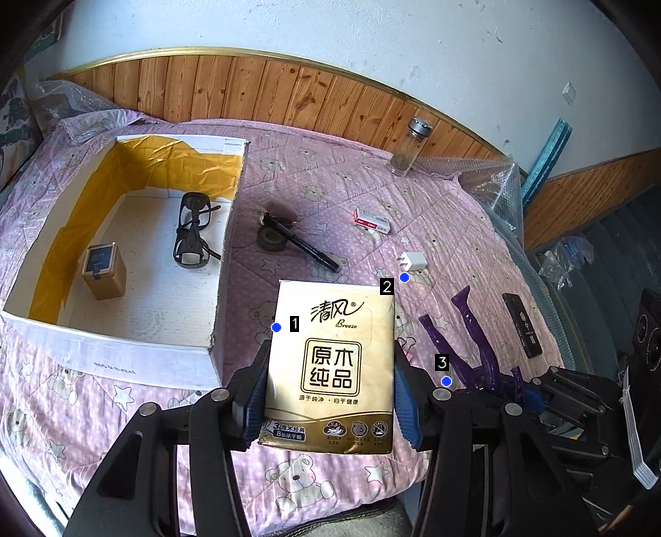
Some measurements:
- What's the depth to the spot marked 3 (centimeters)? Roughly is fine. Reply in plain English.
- The distance from the camera to the spot marked 3 is 32 cm.
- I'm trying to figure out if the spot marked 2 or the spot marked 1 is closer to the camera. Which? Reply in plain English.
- Between the spot marked 2 and the spot marked 1, the one more in the foreground is the spot marked 1.
